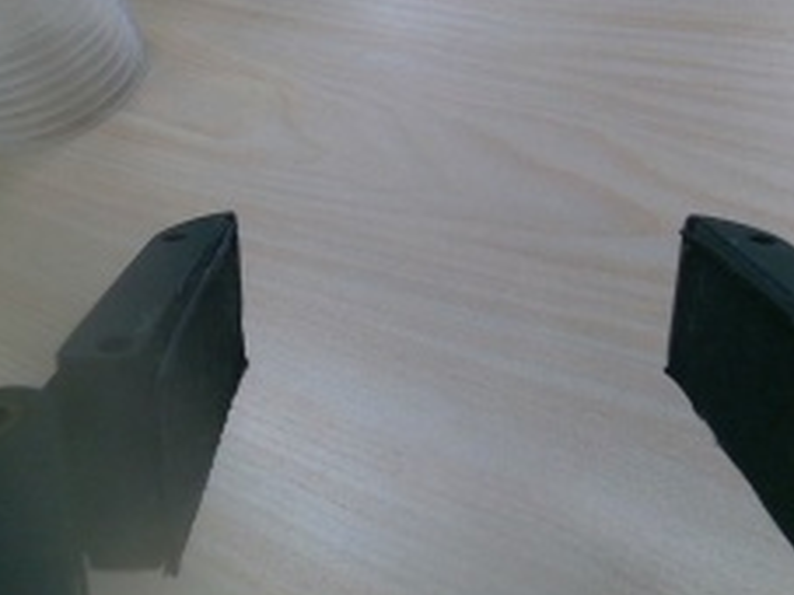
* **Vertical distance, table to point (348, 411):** 0 centimeters.
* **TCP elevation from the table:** 6 centimeters.
